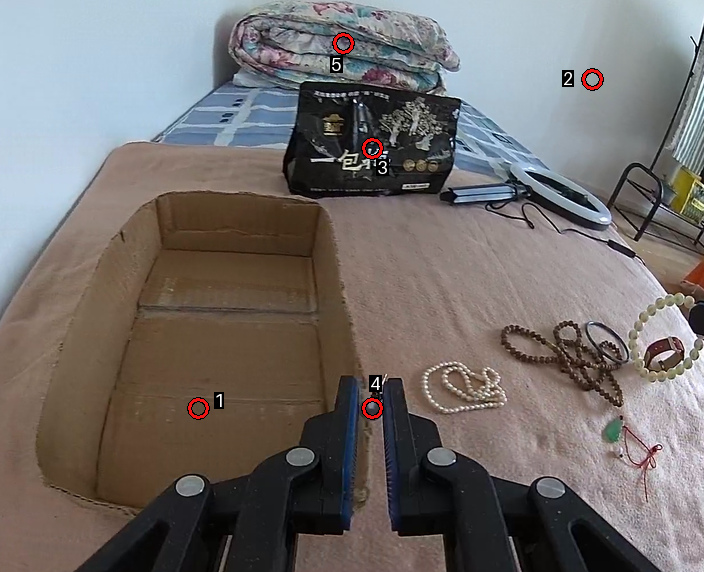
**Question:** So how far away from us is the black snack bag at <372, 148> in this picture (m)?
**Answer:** roughly 0.439 m

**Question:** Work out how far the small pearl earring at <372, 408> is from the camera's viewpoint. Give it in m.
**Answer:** roughly 0.119 m

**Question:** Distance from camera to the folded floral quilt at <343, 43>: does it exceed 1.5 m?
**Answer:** no

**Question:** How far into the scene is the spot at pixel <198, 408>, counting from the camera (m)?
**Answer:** roughly 0.209 m

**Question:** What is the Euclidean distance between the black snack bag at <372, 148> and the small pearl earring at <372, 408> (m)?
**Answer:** roughly 0.390 m

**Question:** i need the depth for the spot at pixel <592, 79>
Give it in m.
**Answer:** roughly 1.382 m

